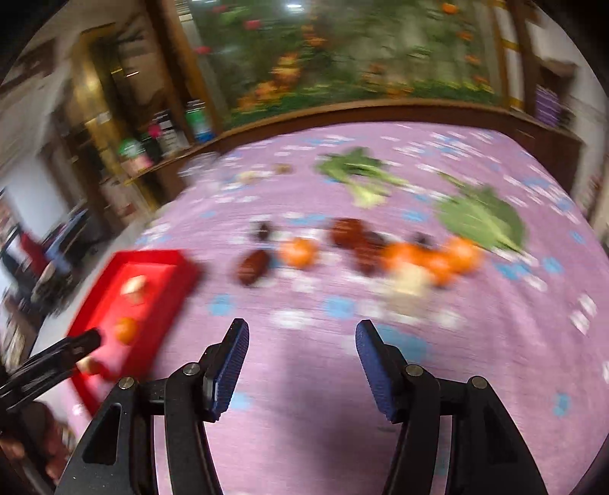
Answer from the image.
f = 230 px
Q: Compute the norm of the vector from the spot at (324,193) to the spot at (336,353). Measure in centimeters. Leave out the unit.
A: 25
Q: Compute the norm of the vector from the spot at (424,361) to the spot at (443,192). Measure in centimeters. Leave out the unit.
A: 24
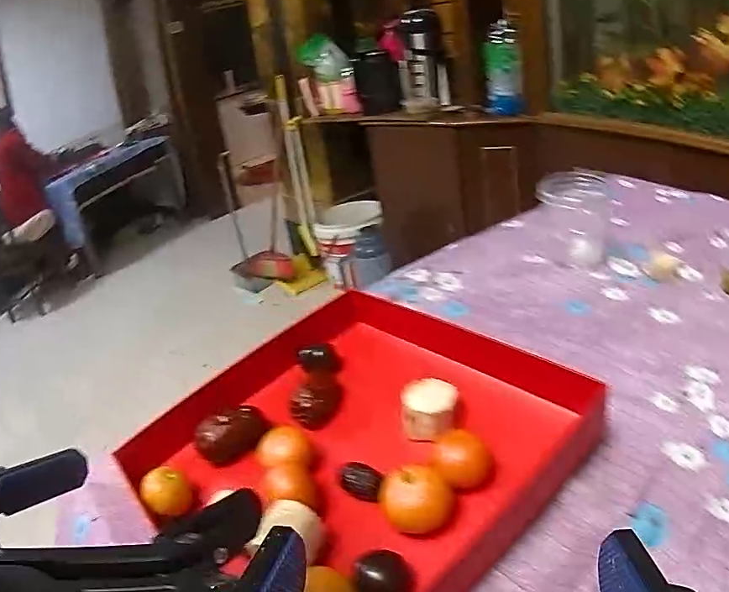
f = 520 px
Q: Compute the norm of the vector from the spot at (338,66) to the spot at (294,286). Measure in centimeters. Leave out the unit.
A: 100
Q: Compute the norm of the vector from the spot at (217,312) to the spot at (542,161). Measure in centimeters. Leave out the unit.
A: 158
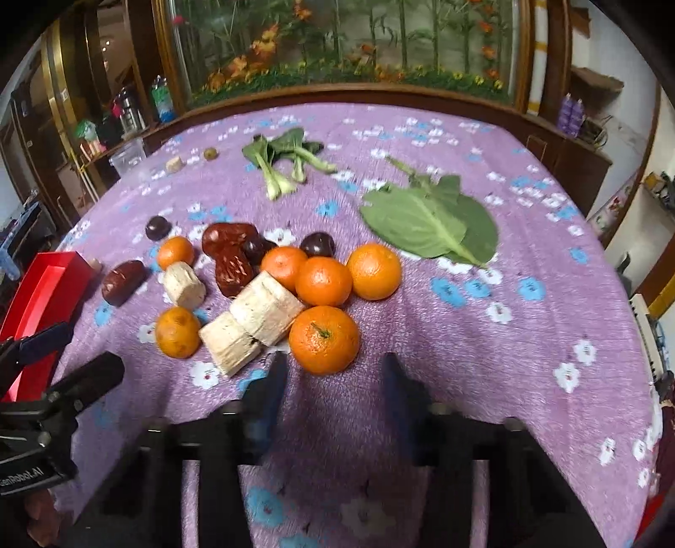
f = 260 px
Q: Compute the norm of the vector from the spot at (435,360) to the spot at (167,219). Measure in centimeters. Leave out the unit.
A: 31
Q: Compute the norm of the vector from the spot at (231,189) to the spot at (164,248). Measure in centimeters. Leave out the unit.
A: 13
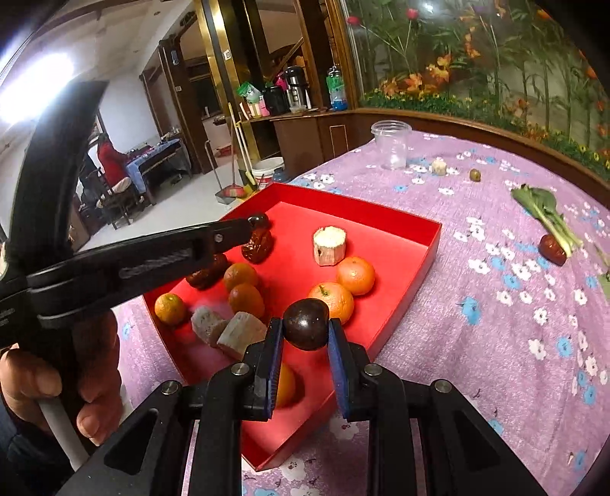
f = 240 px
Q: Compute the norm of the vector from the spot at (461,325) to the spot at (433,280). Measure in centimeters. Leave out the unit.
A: 6
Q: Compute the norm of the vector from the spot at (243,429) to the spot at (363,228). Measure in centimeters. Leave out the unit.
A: 23
